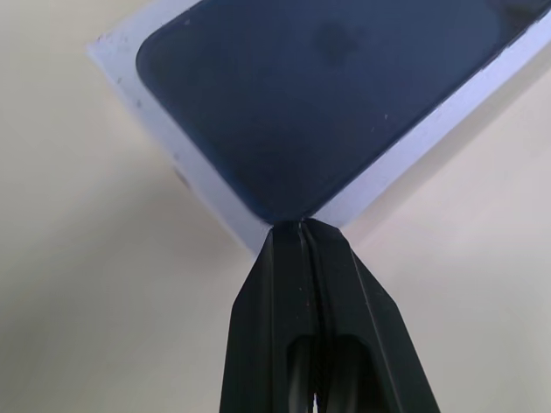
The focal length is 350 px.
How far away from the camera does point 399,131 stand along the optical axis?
0.11 metres

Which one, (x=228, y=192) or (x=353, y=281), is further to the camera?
(x=228, y=192)

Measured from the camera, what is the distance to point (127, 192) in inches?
4.59

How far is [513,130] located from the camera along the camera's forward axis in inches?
5.41

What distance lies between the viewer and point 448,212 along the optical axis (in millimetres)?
134

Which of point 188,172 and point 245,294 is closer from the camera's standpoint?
point 245,294

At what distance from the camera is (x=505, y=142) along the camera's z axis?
0.450 feet

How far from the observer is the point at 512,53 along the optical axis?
12.8 centimetres

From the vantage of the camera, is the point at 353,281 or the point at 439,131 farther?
the point at 439,131

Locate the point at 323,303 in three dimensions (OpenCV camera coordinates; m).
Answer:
(0.009, 0.018, 0.064)

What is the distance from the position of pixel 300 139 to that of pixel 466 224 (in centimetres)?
8.1

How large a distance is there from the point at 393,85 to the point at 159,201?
3.30 inches

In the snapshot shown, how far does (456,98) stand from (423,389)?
0.343ft

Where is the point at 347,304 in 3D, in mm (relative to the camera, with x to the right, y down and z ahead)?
(13, 18, 63)

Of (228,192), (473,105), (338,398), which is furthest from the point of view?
(473,105)

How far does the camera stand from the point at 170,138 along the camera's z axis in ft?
0.33

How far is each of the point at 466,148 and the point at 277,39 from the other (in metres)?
0.08

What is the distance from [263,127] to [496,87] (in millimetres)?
94

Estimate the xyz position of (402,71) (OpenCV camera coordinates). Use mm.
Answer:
(40, -43, 110)

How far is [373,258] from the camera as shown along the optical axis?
124 millimetres

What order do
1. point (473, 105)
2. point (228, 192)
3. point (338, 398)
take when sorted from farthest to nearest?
point (473, 105) > point (228, 192) > point (338, 398)

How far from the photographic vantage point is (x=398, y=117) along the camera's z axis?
0.363 feet

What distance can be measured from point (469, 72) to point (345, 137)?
0.194ft
